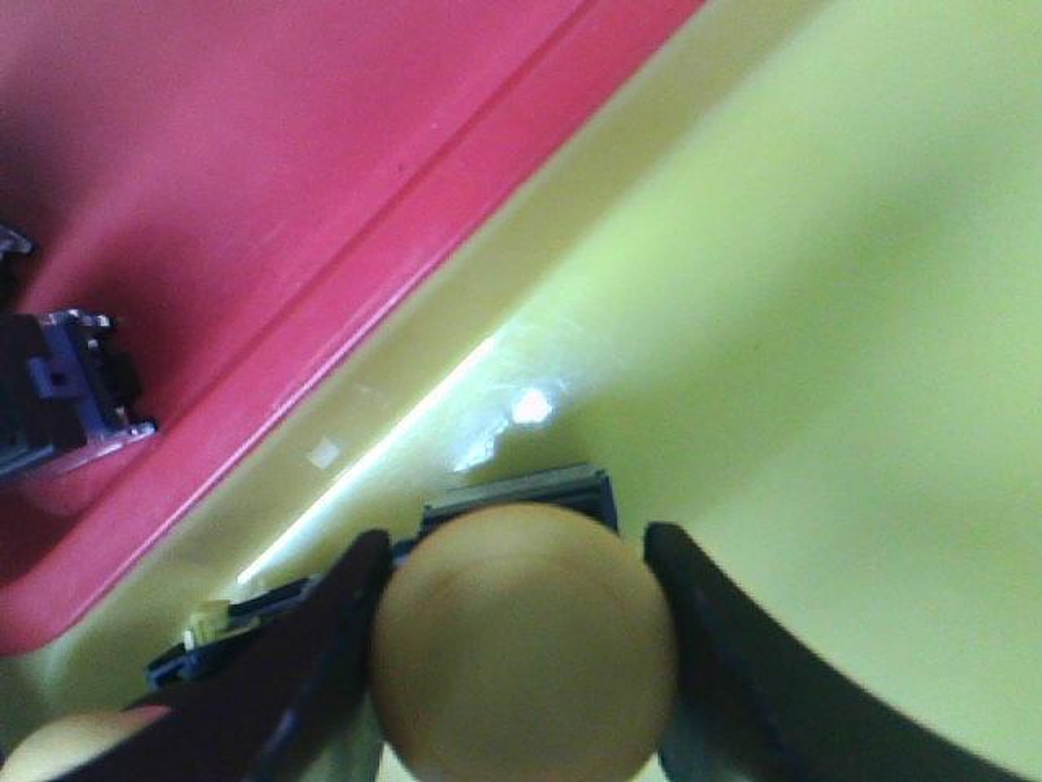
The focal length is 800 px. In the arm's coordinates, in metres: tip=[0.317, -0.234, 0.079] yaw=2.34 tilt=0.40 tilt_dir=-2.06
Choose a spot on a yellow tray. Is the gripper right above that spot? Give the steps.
Yellow tray: pixel (757, 302)
Going straight down, the gripper lands at: (536, 592)
Gap right in the image ≈ 0.042 m
Gap up in the image ≈ 0.047 m
Image right, in the arm's axes = (cos(yaw), sin(yaw)) = (cos(2.34), sin(2.34)) = (-0.696, 0.718)
Image up, in the arm's axes = (-sin(yaw), cos(yaw)) = (-0.718, -0.696)
Move = gap right × image right + gap up × image up = 0.042 × (-0.696, 0.718) + 0.047 × (-0.718, -0.696) = (-0.063, -0.003) m
New position = tip + move = (0.317, -0.234) + (-0.063, -0.003) = (0.254, -0.237) m
Length of the move = √((-0.063)² + (-0.003)²) = 0.063 m
Lined up (within 0.02 m)? 0.063 ≥ 0.02, so no
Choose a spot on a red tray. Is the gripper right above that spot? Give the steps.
Red tray: pixel (236, 178)
Going straight down, the gripper lands at: (536, 592)
Gap right in the image ≈ -0.074 m
Gap up in the image ≈ 0.080 m
Image right, in the arm's axes = (cos(yaw), sin(yaw)) = (cos(2.34), sin(2.34)) = (-0.696, 0.718)
Image up, in the arm's axes = (-sin(yaw), cos(yaw)) = (-0.718, -0.696)
Move = gap right × image right + gap up × image up = -0.074 × (-0.696, 0.718) + 0.080 × (-0.718, -0.696) = (-0.006, -0.109) m
New position = tip + move = (0.317, -0.234) + (-0.006, -0.109) = (0.311, -0.343) m
Length of the move = √((-0.006)² + (-0.109)²) = 0.109 m
Lined up (within 0.02 m)? 0.109 ≥ 0.02, so no
